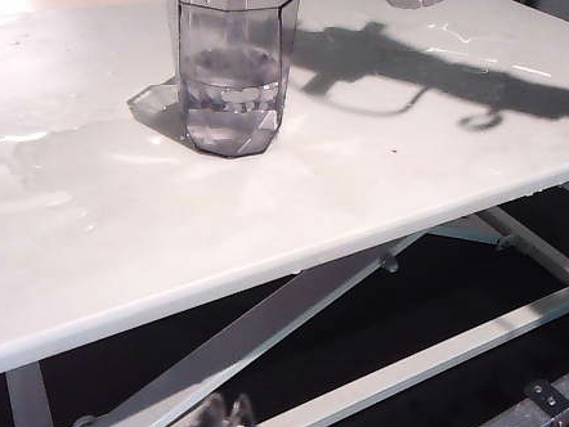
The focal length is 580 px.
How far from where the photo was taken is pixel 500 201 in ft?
1.265

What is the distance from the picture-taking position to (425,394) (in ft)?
1.779

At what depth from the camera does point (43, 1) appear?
9.544 feet

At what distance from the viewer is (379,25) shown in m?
0.628

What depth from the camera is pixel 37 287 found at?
0.291 metres

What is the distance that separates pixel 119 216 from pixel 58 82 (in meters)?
0.194

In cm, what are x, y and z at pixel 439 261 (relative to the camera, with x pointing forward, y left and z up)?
(67.8, -17.9, -5.5)

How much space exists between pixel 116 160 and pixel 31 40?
23.6 centimetres

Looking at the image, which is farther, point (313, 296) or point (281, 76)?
point (313, 296)

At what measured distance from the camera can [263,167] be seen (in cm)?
38.8

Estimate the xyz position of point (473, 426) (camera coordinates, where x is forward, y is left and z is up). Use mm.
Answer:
(521, -164, -185)

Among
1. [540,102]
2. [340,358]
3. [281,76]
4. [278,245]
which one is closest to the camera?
[278,245]

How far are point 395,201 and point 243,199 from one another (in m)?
0.095

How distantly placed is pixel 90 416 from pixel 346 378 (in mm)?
219

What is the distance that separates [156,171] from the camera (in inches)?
14.90

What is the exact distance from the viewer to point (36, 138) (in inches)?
15.89

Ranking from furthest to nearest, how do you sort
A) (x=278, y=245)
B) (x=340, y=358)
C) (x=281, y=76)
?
1. (x=340, y=358)
2. (x=281, y=76)
3. (x=278, y=245)

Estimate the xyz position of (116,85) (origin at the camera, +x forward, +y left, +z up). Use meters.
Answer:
(0.476, 0.138, 0.105)

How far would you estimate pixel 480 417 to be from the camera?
1.733ft

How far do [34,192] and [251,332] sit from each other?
0.765 ft

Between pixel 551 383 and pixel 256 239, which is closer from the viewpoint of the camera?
pixel 256 239

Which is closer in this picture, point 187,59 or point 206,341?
point 187,59

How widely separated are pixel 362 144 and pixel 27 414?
333mm
